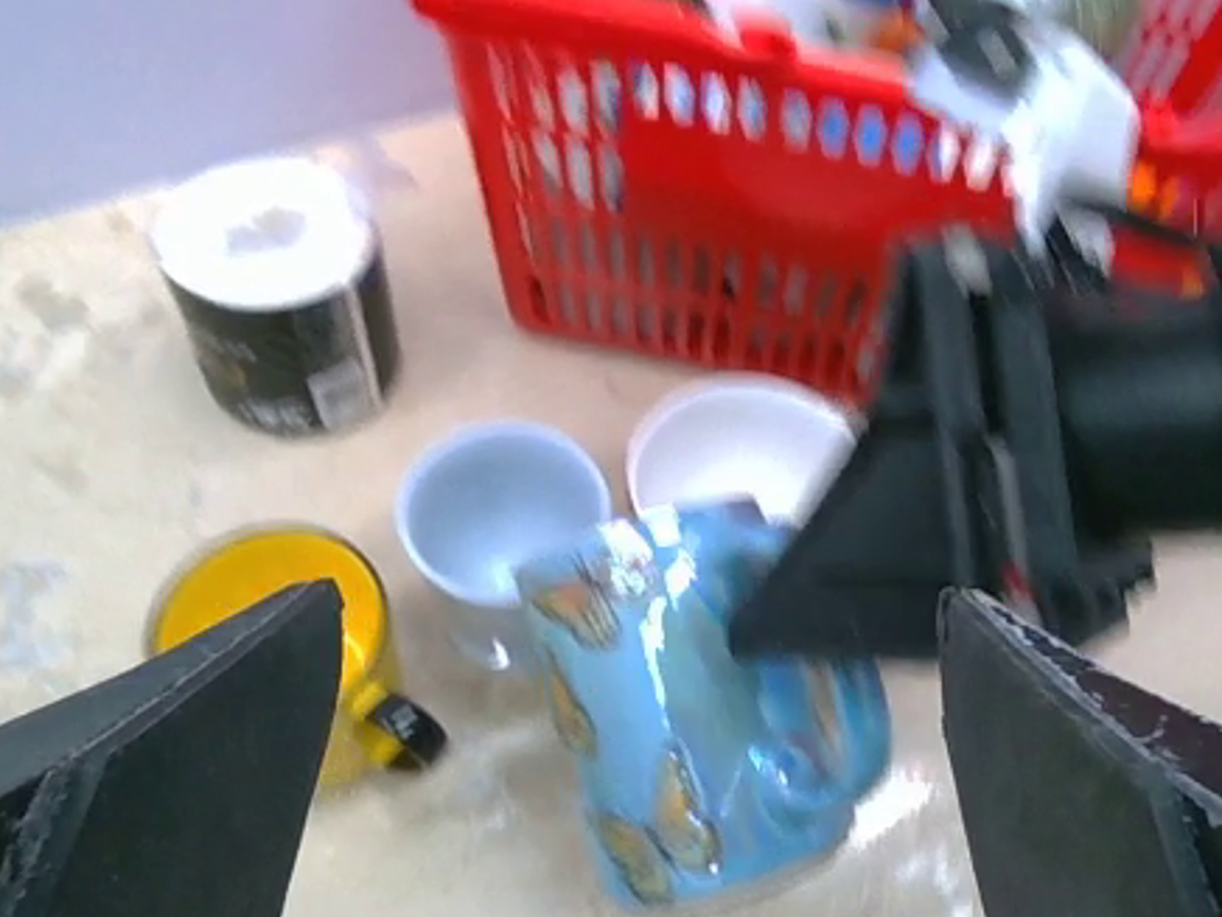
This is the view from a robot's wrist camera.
| closest to lens, the iridescent blue butterfly-printed ceramic mug @ 724,772 or the dark canister @ 264,242 | The iridescent blue butterfly-printed ceramic mug |
| width of the dark canister @ 264,242 | 0.091 meters |
| the dark canister @ 264,242 measured length | 0.136 meters |
| spatial distance the yellow mug @ 382,730 to the iridescent blue butterfly-printed ceramic mug @ 724,772 | 0.171 meters |
